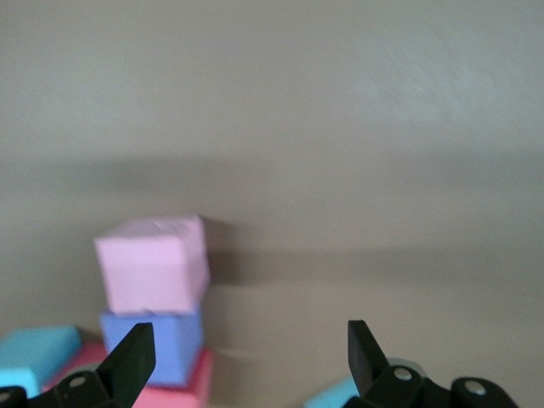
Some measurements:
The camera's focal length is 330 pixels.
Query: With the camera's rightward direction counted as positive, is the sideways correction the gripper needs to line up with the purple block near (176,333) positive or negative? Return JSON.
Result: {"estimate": "negative"}
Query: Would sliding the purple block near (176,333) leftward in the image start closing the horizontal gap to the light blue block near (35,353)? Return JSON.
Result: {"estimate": "yes"}
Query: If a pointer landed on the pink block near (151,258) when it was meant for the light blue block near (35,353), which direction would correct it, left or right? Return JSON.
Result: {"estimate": "left"}
